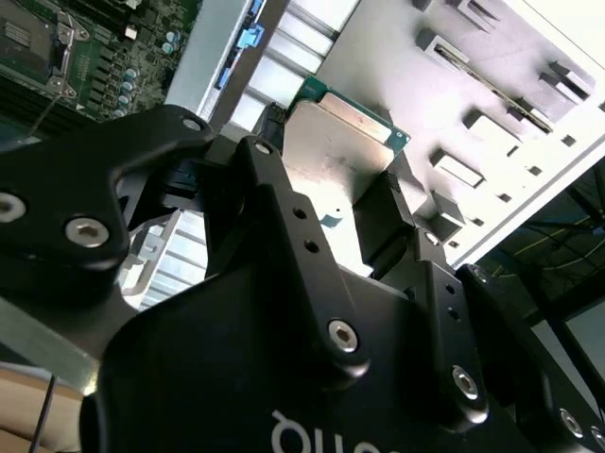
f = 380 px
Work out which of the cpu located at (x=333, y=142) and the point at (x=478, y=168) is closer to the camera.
the cpu located at (x=333, y=142)
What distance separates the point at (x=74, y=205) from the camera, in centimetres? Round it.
approx. 7 cm
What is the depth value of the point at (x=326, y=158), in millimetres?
approx. 150 mm
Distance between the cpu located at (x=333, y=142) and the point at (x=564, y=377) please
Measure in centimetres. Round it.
approx. 10 cm
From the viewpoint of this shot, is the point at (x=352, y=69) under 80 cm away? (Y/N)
Y
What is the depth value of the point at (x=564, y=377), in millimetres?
approx. 98 mm
